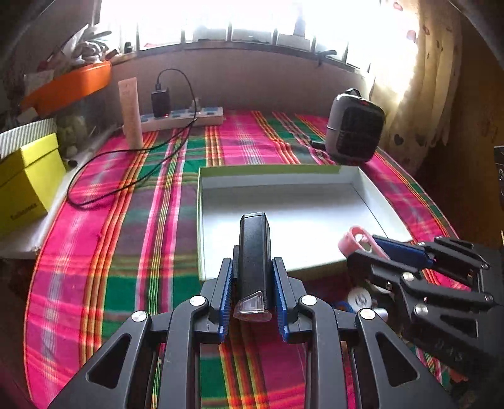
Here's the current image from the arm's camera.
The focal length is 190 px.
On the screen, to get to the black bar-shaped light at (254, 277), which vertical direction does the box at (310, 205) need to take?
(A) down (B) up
A
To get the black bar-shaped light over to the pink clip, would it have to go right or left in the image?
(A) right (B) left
A
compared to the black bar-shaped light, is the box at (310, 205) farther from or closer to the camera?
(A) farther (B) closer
A
